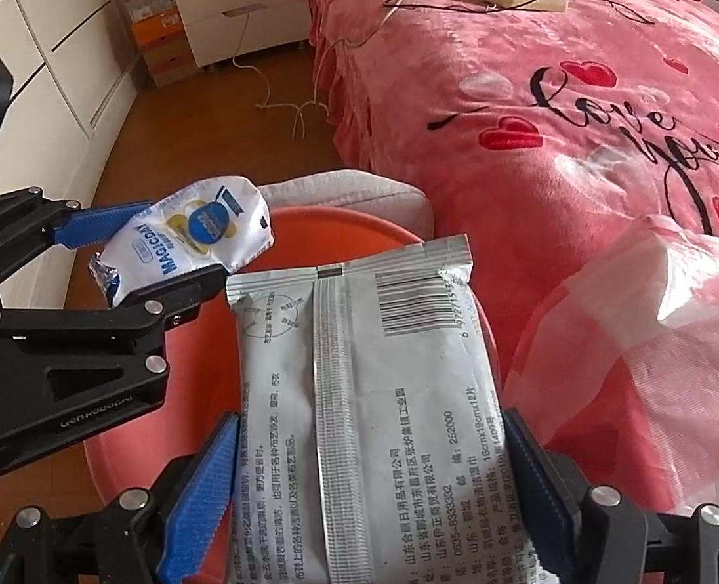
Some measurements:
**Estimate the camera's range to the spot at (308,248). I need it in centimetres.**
approximately 25.2 centimetres

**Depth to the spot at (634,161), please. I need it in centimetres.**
approximately 28.6 centimetres

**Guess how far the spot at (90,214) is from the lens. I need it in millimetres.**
approximately 158 millimetres

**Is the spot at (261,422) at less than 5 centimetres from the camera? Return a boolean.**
false

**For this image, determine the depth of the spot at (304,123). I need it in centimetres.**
approximately 111.6 centimetres

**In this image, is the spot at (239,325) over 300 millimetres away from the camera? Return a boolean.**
false

